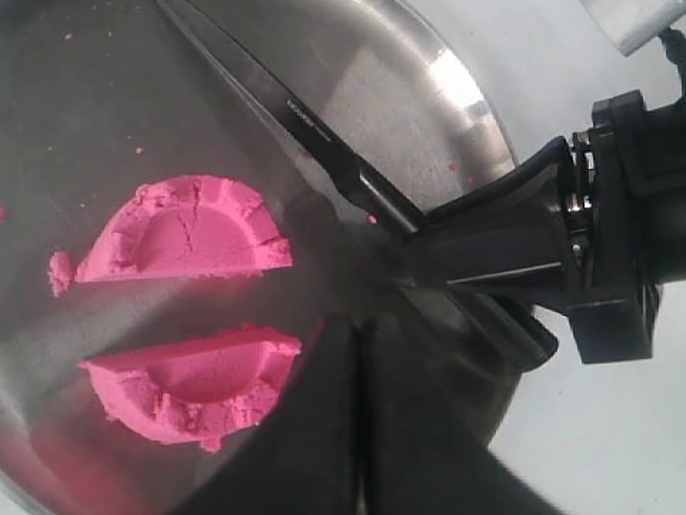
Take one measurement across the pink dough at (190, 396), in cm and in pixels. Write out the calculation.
Real size ≈ 6.0 cm
Opposite edges: (108, 414), (285, 377)
Size in pixels = √((285 − 108)² + (414 − 377)²) = 181 px
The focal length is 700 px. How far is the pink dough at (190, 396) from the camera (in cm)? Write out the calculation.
Depth = focal length × real size ÷ size in pixels = 700 × 6.0 ÷ 181 = 23.2 cm
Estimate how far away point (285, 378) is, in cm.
24.9
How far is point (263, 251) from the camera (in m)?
0.260
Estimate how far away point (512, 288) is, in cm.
23.7
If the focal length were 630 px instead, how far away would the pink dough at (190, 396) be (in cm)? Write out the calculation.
Depth = focal length × real size ÷ size in pixels = 630 × 6.0 ÷ 181 = 20.9 cm
